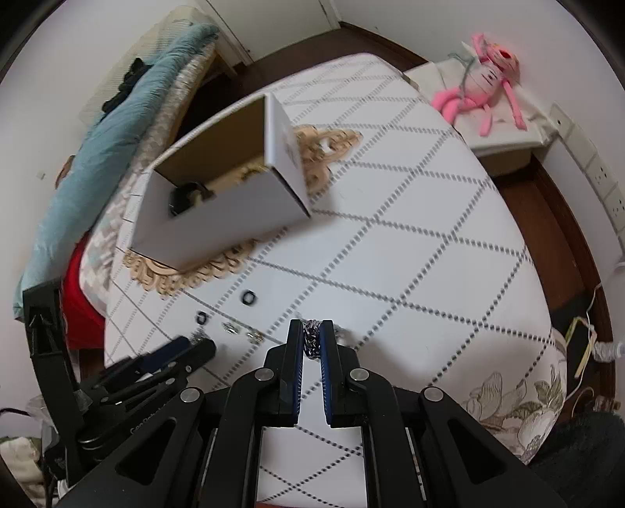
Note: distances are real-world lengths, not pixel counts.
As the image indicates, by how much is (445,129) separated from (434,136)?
0.057 feet

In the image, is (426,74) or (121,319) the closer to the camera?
(121,319)

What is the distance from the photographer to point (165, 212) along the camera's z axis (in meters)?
0.25

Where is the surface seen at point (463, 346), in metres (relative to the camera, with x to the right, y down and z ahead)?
(0.102, 0.054, 0.131)

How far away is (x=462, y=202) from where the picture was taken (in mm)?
160

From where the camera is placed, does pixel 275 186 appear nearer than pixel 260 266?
Yes

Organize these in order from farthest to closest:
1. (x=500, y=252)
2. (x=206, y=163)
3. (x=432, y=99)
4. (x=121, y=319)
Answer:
(x=432, y=99), (x=121, y=319), (x=206, y=163), (x=500, y=252)

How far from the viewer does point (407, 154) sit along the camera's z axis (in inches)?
7.56

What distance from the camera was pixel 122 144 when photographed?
0.43 metres

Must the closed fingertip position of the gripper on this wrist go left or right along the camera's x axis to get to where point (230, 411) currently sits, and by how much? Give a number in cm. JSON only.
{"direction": "left", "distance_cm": 2.4}

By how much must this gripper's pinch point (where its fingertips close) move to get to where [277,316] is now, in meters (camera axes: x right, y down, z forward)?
(-0.027, 0.004, 0.059)

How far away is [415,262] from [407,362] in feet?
0.23

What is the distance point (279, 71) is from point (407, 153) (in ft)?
5.50

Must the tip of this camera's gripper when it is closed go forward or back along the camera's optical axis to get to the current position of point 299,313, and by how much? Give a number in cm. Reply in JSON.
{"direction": "forward", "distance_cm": 5.3}

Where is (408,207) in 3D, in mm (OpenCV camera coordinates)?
(78, -46, 177)

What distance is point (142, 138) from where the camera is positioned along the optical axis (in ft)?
1.73

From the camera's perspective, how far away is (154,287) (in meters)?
0.27

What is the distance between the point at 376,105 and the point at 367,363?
10.44 inches

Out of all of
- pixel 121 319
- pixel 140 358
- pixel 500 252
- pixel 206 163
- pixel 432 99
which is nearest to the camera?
pixel 500 252

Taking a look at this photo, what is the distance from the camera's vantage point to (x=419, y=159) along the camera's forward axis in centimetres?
18.6

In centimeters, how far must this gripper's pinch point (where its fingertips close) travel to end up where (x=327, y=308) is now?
4.8

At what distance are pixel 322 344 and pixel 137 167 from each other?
0.68 meters

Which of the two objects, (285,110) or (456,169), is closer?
(456,169)

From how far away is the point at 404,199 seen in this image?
7.09 inches

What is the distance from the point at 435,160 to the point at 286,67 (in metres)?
1.72

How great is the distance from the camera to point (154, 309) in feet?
0.83

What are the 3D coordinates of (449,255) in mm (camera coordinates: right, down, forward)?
(100, -7, 153)
